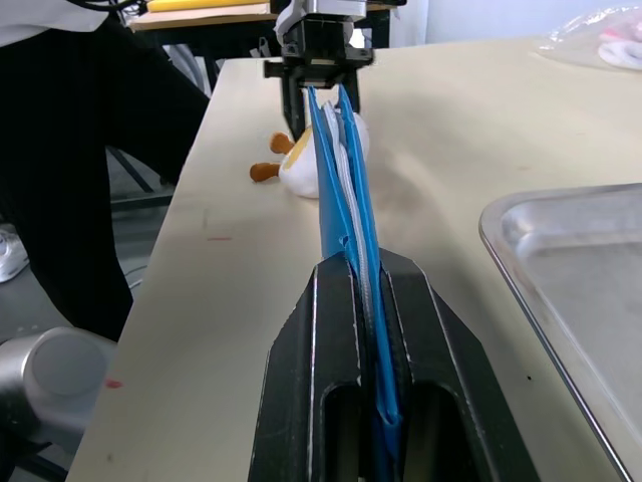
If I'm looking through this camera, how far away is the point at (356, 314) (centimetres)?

6.6 cm.

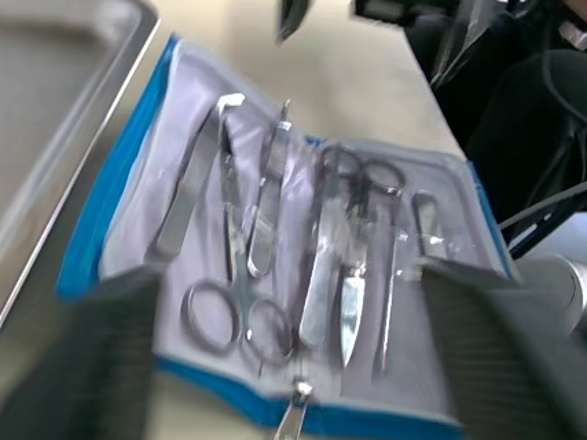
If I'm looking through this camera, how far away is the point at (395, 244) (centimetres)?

24.0 cm.

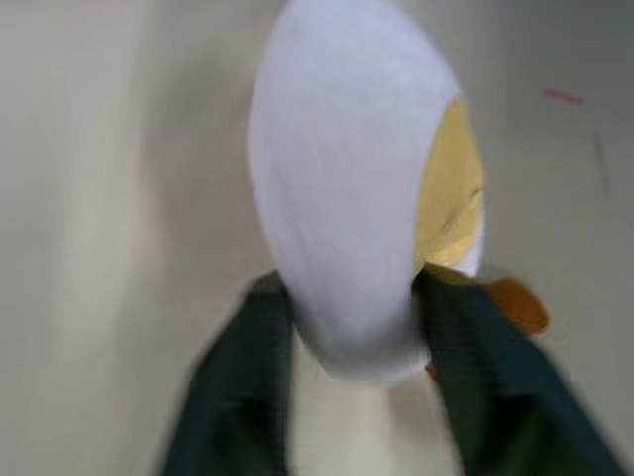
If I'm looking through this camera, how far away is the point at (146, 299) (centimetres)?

10.9 cm.

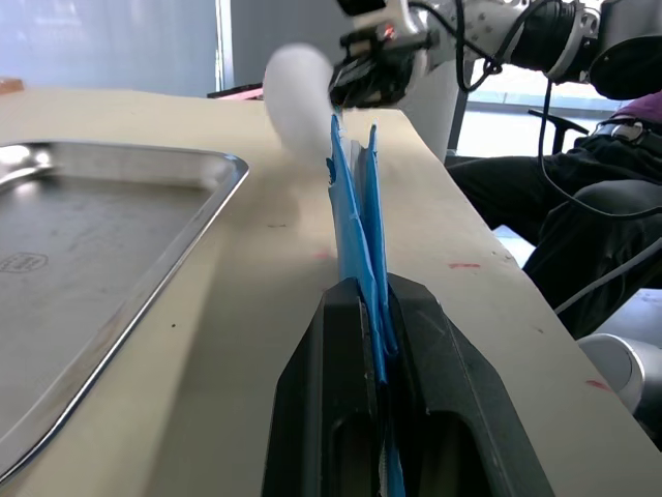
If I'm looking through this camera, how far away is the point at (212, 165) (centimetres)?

33.1 cm.

